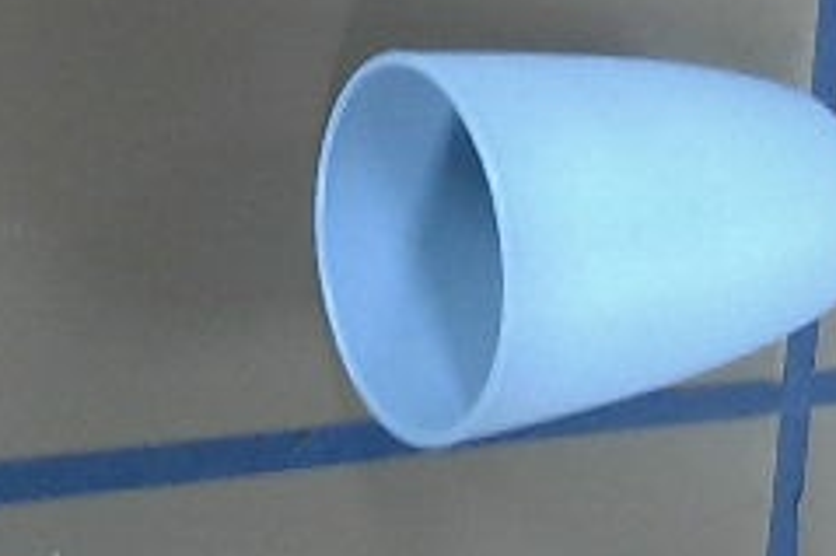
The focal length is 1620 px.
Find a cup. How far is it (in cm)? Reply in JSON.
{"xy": [557, 232], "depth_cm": 28.6}
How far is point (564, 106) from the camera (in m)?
0.302
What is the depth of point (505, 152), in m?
0.286
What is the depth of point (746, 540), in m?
0.404
